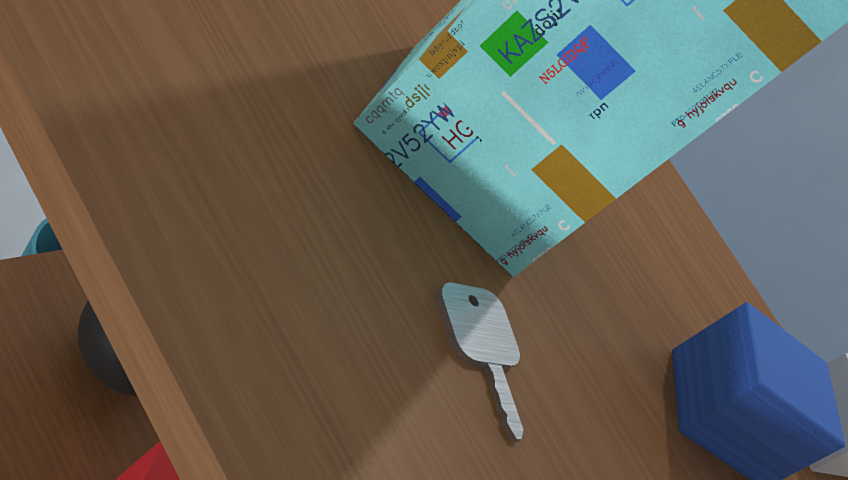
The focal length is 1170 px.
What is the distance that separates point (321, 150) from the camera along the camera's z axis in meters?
0.341

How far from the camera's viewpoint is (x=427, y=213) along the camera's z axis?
14.12 inches

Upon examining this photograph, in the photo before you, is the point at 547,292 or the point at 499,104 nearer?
the point at 499,104

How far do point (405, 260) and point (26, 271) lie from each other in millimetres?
278

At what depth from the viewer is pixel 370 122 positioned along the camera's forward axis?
1.167 ft

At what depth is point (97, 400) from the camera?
53.5 centimetres

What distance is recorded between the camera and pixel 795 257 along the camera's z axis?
3.104m

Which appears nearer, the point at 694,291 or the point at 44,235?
the point at 694,291

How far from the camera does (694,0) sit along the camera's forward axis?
0.308 m

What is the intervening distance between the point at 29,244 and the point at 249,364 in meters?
0.549

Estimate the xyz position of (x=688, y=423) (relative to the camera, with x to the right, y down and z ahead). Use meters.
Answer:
(0.086, 0.060, 0.382)

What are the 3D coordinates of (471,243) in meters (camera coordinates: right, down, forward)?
(0.015, 0.001, 0.366)

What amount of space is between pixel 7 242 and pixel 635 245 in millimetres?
583

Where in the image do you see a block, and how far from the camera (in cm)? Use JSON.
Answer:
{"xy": [755, 396], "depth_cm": 36.9}

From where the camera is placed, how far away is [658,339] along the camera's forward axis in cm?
41.0

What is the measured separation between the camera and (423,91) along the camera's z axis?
0.345 meters

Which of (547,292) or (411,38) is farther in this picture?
(411,38)
